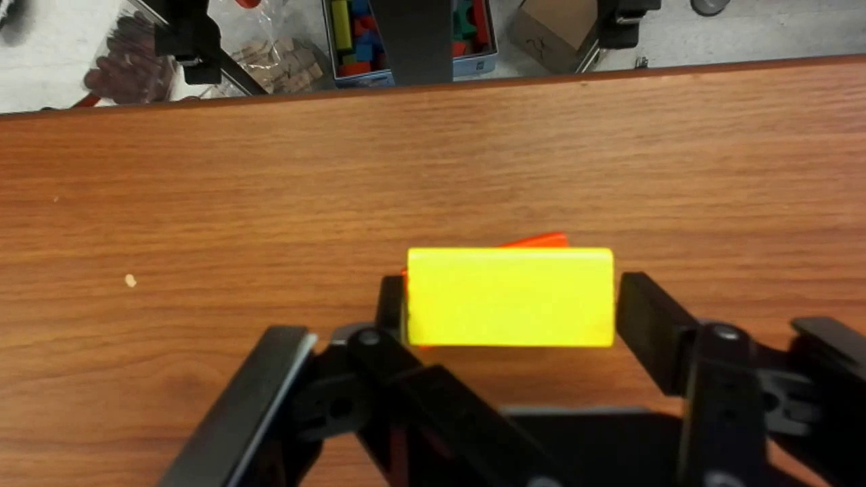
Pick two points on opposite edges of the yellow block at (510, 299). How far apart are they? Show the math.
True span ≈ 3.3 cm
Opposite edges: (510, 247), (510, 346)
Apparent span = 346 − 247 = 99 px
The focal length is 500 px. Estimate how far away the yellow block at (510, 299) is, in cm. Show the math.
Depth = focal length × true span ÷ apparent span = 500 × 3.3 ÷ 99 = 16.7 cm
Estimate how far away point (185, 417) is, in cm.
21.4
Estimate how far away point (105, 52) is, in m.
0.92
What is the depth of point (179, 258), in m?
0.21
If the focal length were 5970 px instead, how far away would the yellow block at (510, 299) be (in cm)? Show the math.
Depth = focal length × true span ÷ apparent span = 5970 × 3.3 ÷ 99 = 199.0 cm
